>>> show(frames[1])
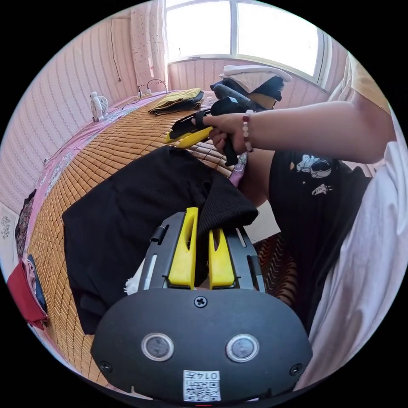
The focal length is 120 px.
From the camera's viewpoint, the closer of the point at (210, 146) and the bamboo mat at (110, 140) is the point at (210, 146).
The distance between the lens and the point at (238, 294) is 48mm.
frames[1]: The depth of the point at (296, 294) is 143mm.
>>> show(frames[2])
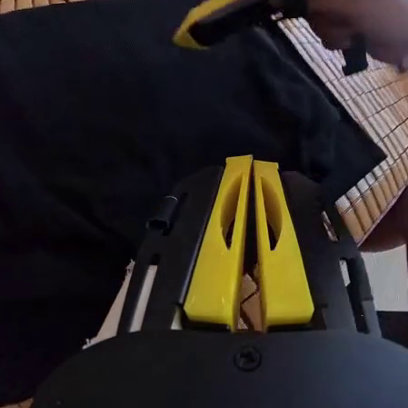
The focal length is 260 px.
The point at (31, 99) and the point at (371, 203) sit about 363mm from each other.
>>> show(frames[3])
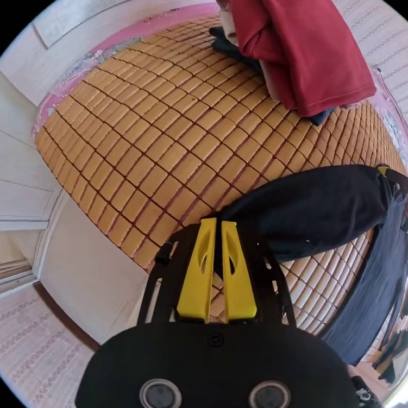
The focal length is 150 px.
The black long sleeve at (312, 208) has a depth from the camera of 167mm.
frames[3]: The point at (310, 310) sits 165mm from the camera.
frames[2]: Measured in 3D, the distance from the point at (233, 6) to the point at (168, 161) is 123mm.
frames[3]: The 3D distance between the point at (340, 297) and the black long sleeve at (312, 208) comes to 193mm.
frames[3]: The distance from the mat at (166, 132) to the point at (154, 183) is 63mm.
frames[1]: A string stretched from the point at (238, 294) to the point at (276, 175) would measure 237mm.
